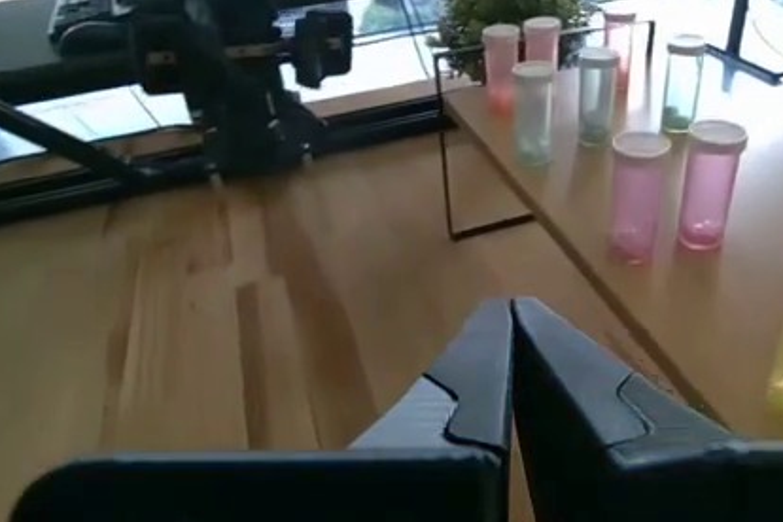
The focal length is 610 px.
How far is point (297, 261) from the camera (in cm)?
57.2
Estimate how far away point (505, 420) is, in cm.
6.4
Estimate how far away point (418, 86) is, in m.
0.92
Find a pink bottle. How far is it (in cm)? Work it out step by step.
Location: (717, 140)
Edges: (705, 248), (719, 122)
Size in the image = √((719 − 705)² + (248 − 122)²) = 127 px
Physical size ≈ 6.4 cm
Depth = focal length × physical size / size in the image = 610 × 6.4 / 127 = 30.7 cm
